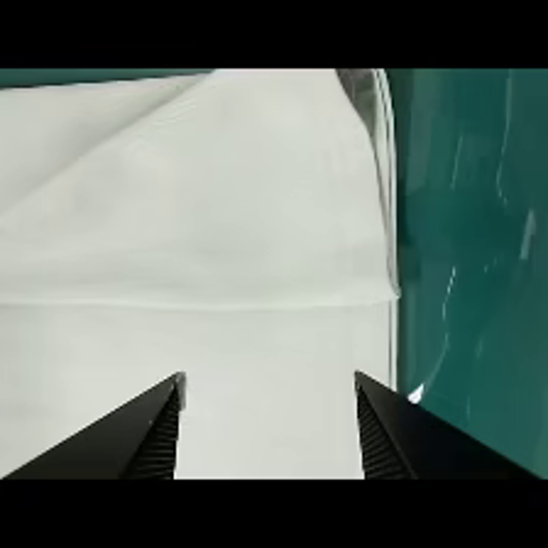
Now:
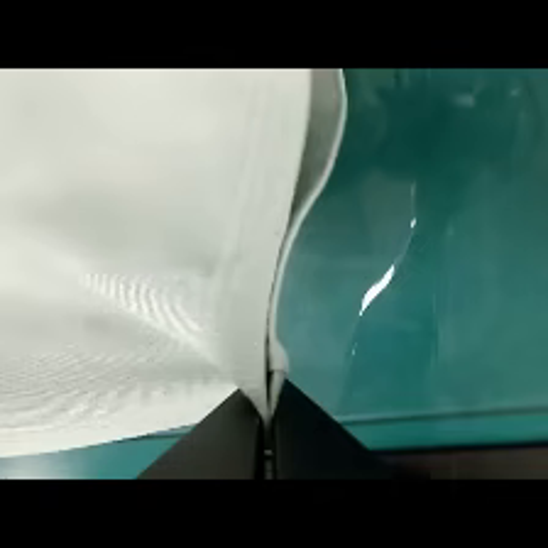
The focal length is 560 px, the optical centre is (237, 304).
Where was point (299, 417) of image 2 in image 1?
on the gripper
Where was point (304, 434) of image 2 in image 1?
on the gripper
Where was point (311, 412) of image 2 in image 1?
on the gripper
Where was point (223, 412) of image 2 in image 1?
on the gripper
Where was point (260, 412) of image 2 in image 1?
on the gripper
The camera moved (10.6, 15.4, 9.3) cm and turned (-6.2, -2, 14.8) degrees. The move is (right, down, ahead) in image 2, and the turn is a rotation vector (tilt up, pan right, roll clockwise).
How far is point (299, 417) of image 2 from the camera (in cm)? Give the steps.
Match in image 1: it moves with the camera, so can't triangulate
Depth by eye ≈ 13.2 cm
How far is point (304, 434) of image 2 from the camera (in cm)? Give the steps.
Match in image 1: it moves with the camera, so can't triangulate
Depth by eye ≈ 12.2 cm
